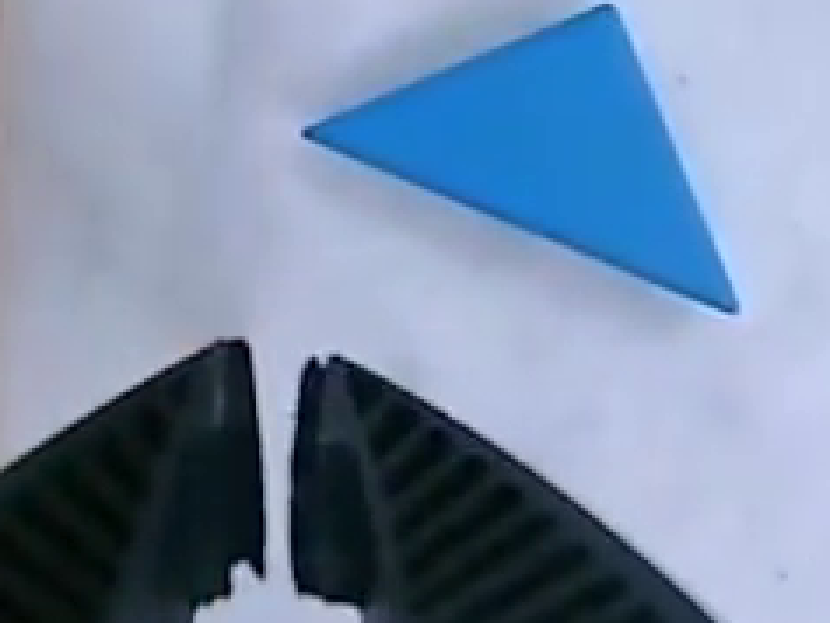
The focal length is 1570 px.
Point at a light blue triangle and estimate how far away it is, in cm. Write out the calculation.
Pixel: (541, 155)
Edges: (518, 226), (610, 6)
Size in pixels = √((610 − 518)² + (226 − 6)²) = 238 px
True size ≈ 2.5 cm
Distance from the camera = focal length × true size / size in pixels = 1570 × 2.5 / 238 = 16.5 cm
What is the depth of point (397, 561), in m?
0.105
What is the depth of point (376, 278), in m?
0.169
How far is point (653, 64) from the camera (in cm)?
16.9
